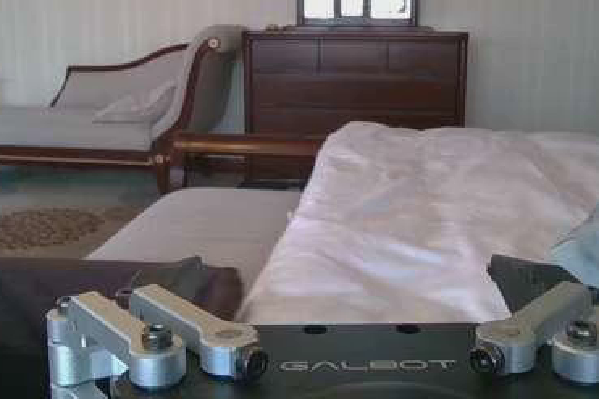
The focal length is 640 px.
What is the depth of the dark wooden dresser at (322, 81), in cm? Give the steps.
Real size ≈ 113.2 cm
Opposite edges: (246, 81), (464, 81)
Size in the image = 464 − 246 = 218 px
Depth = focal length × real size ÷ size in the image = 640 × 113.2 ÷ 218 = 332.3 cm
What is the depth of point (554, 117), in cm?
371.2
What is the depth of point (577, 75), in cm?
366.7
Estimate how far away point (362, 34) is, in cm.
328.9
